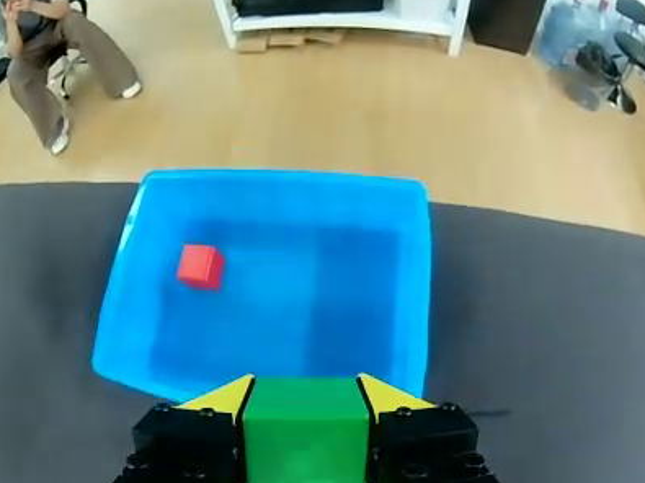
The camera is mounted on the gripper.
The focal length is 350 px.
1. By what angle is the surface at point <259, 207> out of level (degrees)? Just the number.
82
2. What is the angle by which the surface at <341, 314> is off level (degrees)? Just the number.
1
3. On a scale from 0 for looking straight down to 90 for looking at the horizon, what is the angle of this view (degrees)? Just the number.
24
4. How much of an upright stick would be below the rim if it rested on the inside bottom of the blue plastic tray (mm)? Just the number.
70
